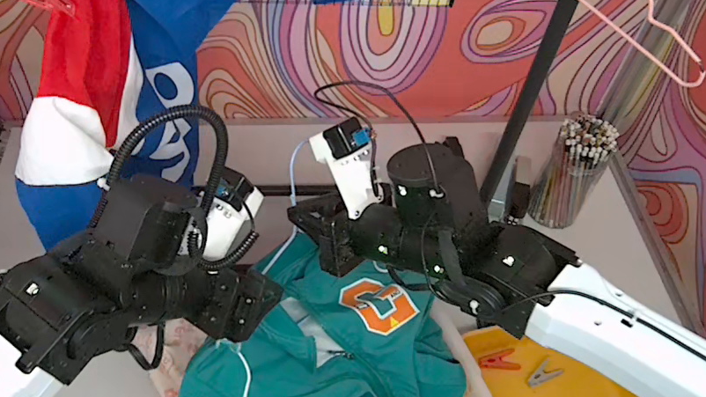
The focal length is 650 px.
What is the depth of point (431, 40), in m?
1.143
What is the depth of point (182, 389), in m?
0.653
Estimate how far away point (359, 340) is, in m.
0.752
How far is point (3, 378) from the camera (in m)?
0.424
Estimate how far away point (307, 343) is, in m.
0.708
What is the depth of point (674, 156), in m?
1.083
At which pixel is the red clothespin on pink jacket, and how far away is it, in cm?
(496, 361), 91.6 cm
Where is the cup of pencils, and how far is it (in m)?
(584, 145), 0.947 m
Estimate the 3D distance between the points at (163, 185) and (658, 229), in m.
0.971
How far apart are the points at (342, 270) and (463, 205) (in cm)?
15.3
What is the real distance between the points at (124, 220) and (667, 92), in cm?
101.1
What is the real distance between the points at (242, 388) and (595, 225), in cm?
70.6
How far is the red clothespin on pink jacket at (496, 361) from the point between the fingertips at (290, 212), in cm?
41.9
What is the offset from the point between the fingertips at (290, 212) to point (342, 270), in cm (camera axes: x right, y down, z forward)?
4.9, 5.4, -8.0
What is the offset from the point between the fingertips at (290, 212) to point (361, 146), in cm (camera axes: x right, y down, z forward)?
6.5, -6.8, -10.0
